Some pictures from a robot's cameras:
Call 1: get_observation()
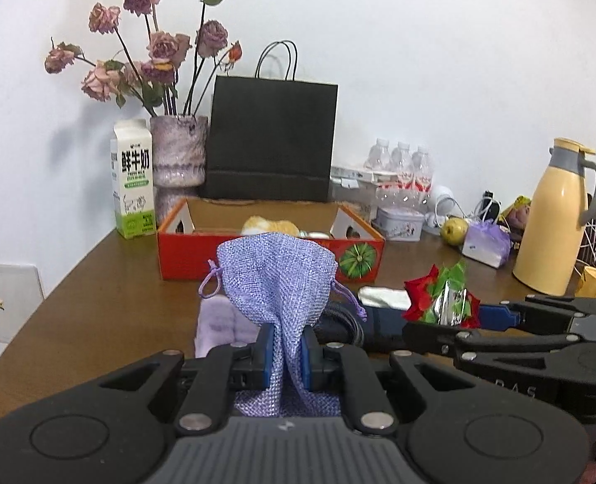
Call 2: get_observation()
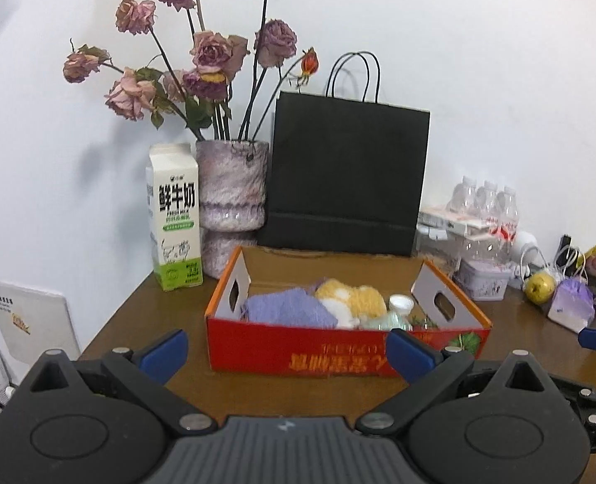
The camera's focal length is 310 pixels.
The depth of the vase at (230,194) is 475 mm.
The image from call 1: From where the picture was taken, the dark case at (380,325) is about 312 mm away.
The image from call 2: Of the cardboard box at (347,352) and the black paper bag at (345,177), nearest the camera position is the cardboard box.
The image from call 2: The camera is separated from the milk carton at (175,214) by 449 mm.
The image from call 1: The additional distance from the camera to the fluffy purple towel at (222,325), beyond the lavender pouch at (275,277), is 83 mm.
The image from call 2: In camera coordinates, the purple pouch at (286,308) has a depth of 405 mm.
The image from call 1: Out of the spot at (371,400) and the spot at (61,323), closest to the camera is the spot at (371,400).
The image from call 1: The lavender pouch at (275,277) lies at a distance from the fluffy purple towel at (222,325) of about 110 mm.
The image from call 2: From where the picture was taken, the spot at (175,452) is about 45 mm away.
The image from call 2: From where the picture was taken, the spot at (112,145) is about 561 mm away.
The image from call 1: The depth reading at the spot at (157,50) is 411 mm.
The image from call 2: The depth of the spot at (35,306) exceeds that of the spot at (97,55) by 307 mm.
